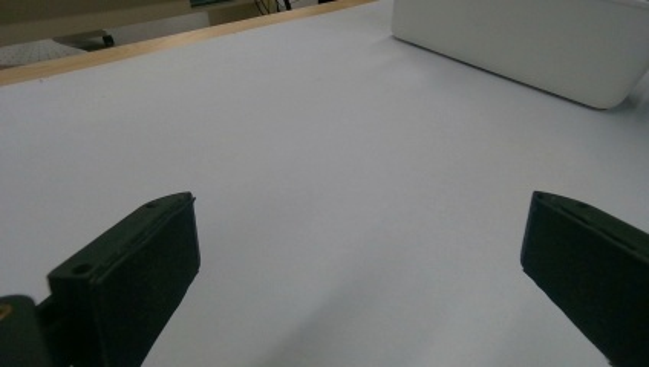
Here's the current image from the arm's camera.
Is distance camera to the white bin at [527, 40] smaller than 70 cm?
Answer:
Yes.
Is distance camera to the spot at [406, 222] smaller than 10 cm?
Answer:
No.
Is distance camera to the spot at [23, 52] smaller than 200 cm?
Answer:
Yes.
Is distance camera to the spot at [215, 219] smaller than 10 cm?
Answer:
No.
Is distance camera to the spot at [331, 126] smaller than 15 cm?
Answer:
No.
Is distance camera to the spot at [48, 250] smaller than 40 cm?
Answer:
Yes.
